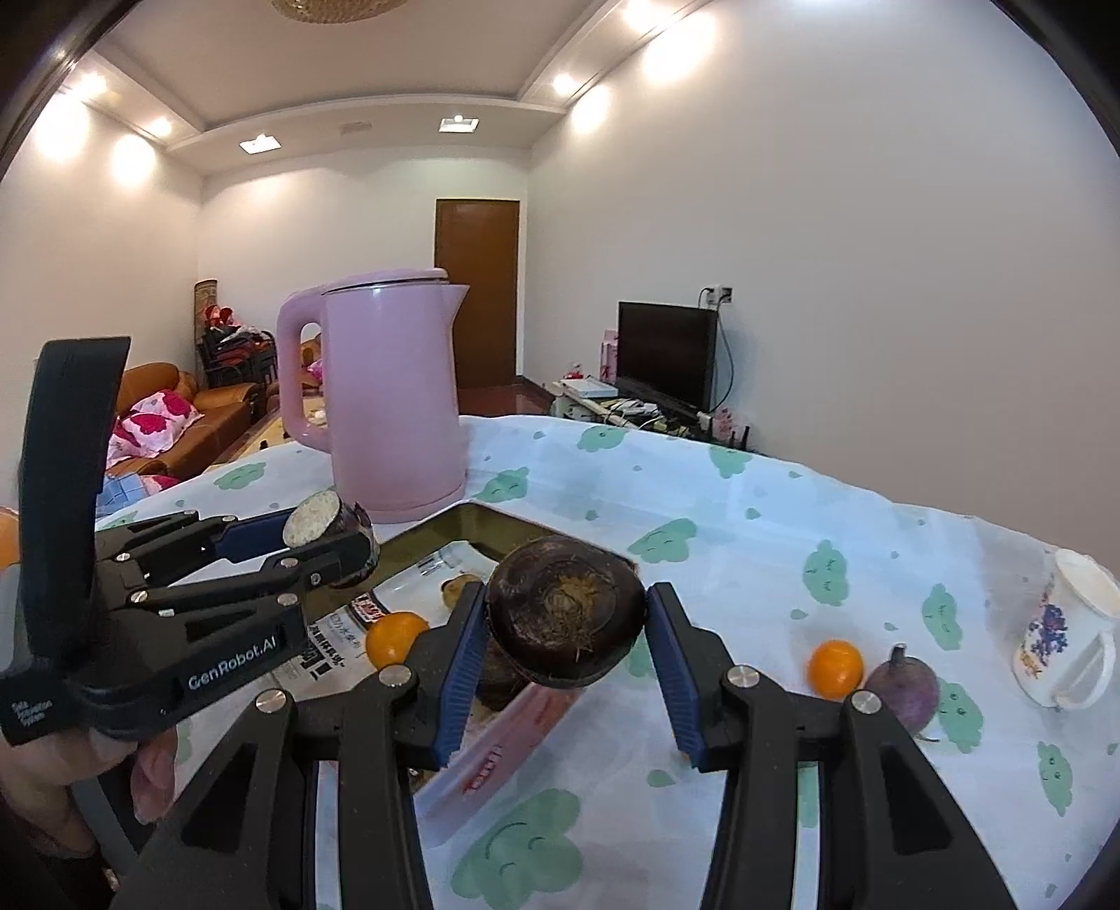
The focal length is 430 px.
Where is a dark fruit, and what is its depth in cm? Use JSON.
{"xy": [565, 601], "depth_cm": 10.6}
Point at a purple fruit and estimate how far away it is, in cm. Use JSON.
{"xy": [904, 680], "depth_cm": 15.6}
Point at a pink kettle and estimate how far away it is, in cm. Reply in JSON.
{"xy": [394, 440], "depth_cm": 35.8}
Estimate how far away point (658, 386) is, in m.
2.001
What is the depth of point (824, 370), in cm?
125.9
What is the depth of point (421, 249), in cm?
363.9
